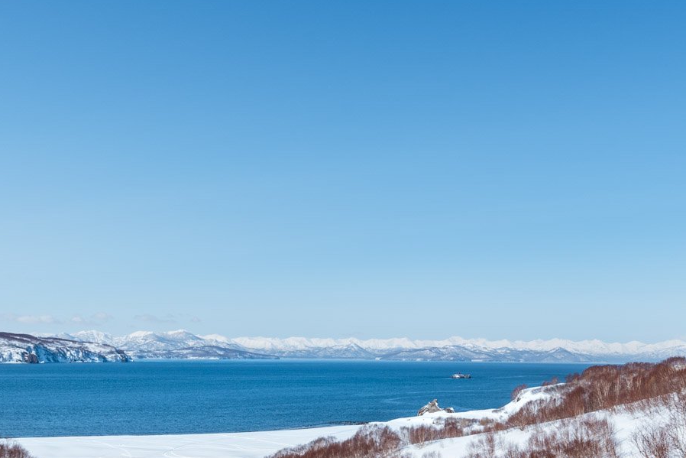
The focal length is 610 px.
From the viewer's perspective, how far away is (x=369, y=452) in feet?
184

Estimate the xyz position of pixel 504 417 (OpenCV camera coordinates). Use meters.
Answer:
(19.47, 22.51, 69.51)

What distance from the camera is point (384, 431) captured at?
208 feet

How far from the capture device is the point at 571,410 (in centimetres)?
6052

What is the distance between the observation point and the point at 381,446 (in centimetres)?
5742

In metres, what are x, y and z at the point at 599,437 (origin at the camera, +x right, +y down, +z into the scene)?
(20.69, 16.80, 45.40)

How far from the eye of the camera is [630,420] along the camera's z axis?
48.0 meters

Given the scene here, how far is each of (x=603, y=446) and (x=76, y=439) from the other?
2555 inches

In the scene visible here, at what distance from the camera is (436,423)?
69.2m

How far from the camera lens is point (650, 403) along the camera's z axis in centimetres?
4946

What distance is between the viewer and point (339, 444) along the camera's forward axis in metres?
59.6

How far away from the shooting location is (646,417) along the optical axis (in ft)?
155

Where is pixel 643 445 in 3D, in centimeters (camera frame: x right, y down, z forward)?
(2105, 1511, 3883)

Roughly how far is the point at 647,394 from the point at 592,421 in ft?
33.7
